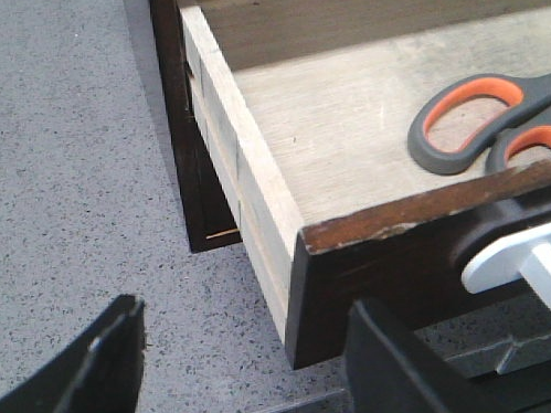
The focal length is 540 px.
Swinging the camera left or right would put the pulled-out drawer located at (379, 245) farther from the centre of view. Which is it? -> left
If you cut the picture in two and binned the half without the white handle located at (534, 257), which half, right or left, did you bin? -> left
